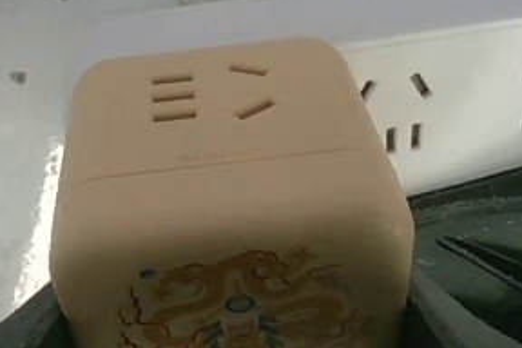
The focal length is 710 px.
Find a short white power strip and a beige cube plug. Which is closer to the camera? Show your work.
Short white power strip: pixel (497, 66), depth ≈ 16.2 cm
Beige cube plug: pixel (232, 254), depth ≈ 10.6 cm
Comparison: 10.6 < 16.2
Closer to the camera: beige cube plug
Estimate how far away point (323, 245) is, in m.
0.107
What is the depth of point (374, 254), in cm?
10.9
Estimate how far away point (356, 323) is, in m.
0.118
